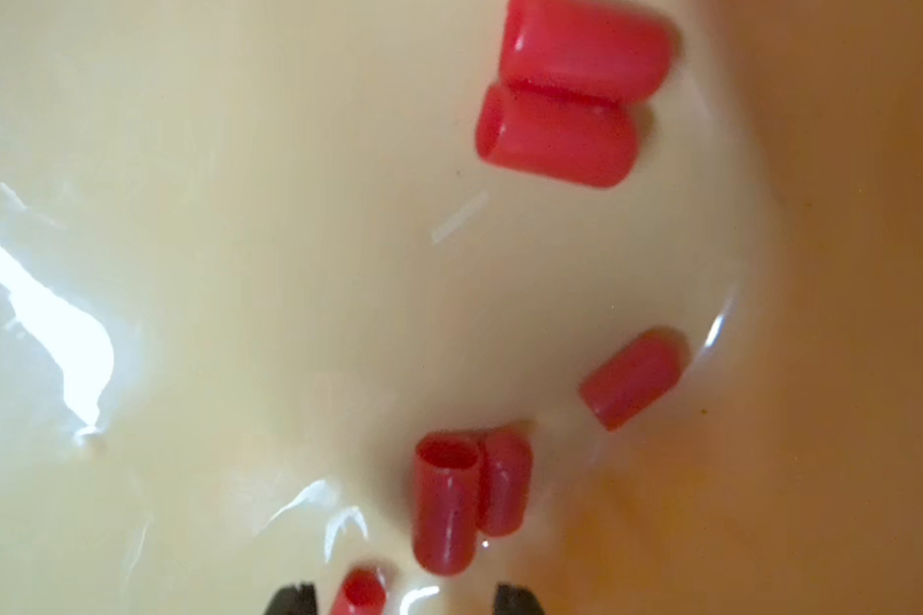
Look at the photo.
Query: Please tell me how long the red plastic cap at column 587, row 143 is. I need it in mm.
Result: 25
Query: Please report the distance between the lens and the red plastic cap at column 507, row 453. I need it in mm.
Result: 120
